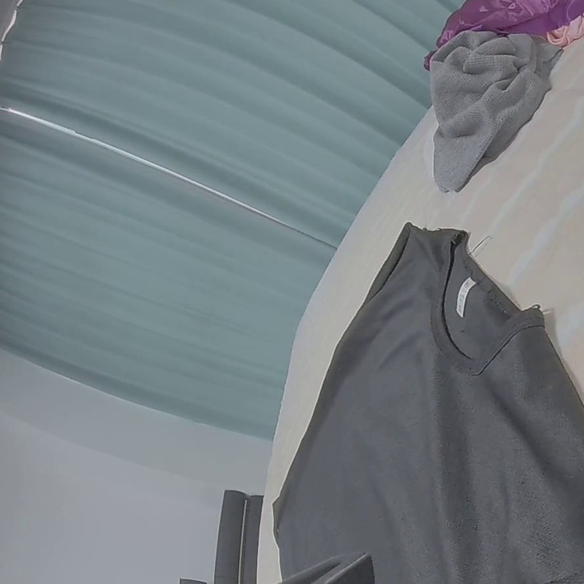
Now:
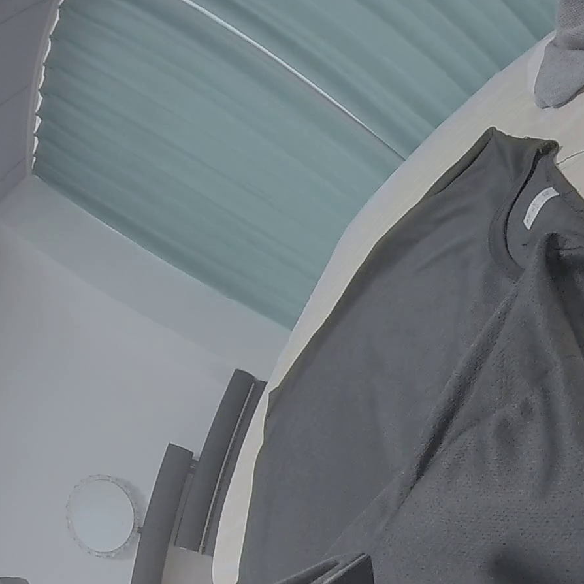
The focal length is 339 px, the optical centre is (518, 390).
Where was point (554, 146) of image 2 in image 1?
[464, 235]
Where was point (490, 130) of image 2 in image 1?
[407, 226]
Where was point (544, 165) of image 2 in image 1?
[460, 255]
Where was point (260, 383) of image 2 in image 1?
[255, 498]
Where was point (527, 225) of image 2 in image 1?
[460, 313]
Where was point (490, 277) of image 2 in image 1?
[443, 365]
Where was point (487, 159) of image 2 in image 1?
[411, 254]
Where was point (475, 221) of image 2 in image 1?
[418, 315]
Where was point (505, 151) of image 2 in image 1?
[424, 244]
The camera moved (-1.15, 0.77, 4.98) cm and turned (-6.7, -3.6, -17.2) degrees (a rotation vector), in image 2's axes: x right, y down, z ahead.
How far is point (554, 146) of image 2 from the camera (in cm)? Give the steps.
Match in image 1: (464, 235)
Lens distortion: too large to triangulate
Estimated depth ≈ 25.2 cm
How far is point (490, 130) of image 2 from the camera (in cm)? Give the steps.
Match in image 1: (407, 226)
Lens distortion: too large to triangulate
Estimated depth ≈ 33.0 cm
